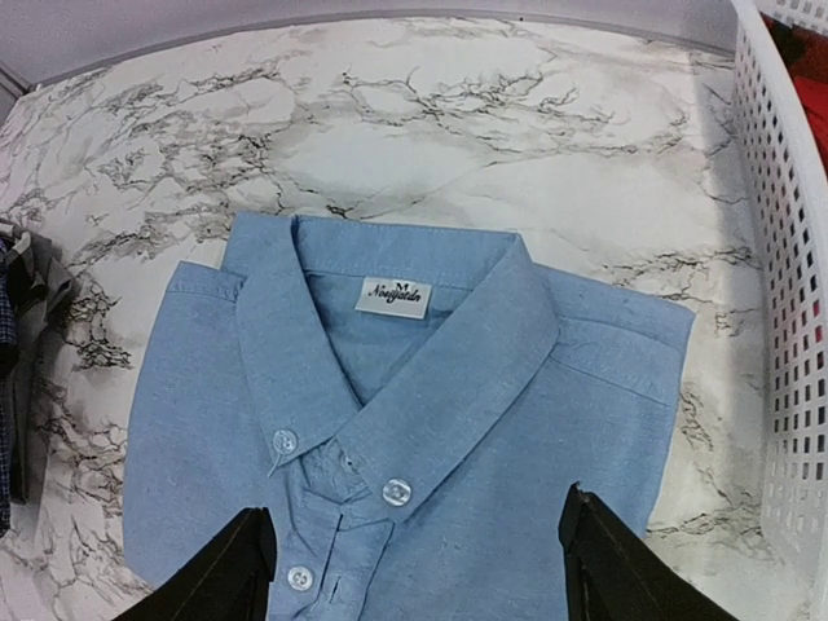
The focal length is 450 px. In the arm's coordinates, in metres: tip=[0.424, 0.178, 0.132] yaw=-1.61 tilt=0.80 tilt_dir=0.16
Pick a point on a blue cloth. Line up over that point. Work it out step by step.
Blue cloth: pixel (421, 446)
Spot straight below the gripper: (449, 496)
Gap right in the image ≈ -0.011 m
Gap up in the image ≈ 0.022 m
Image right, in the arm's axes = (cos(yaw), sin(yaw)) = (cos(-1.61), sin(-1.61)) = (-0.039, -0.999)
Image up, in the arm's axes = (-sin(yaw), cos(yaw)) = (0.999, -0.039)
Move = gap right × image right + gap up × image up = -0.011 × (-0.039, -0.999) + 0.022 × (0.999, -0.039) = (0.022, 0.010) m
Goal = tip + move = (0.424, 0.178) + (0.022, 0.010) = (0.446, 0.188) m
Length of the move = √(0.022² + 0.010²) = 0.024 m
Lined up before moving (within 0.02 m)? 0.024 ≥ 0.02, so no
